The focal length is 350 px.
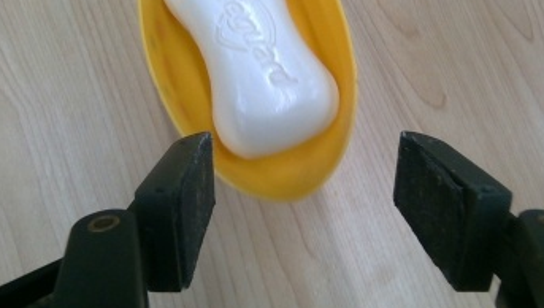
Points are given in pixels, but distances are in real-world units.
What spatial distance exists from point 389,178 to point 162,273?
5.32 inches

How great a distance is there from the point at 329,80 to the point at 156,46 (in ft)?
0.23

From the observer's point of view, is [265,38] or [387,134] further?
[387,134]

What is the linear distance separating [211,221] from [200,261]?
0.02m

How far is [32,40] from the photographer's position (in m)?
0.18

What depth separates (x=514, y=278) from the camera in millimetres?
65

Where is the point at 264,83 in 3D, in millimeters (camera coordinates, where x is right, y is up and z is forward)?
(-3, 26, 127)

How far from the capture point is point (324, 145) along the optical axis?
135 millimetres

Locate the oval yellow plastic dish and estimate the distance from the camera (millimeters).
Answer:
(332, 140), 134 millimeters

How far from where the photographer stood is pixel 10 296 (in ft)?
0.20

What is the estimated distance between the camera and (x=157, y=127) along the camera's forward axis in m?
0.18

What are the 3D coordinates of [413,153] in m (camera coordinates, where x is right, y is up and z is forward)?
(0.037, 0.000, 0.090)

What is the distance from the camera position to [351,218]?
0.18 meters

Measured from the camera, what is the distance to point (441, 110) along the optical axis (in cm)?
18.0

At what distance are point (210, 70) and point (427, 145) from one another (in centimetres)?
8.4

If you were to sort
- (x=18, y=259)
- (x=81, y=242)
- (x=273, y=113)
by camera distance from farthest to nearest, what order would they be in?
(x=18, y=259)
(x=273, y=113)
(x=81, y=242)

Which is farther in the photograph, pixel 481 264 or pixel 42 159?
pixel 42 159

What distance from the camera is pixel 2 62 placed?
18.1 centimetres
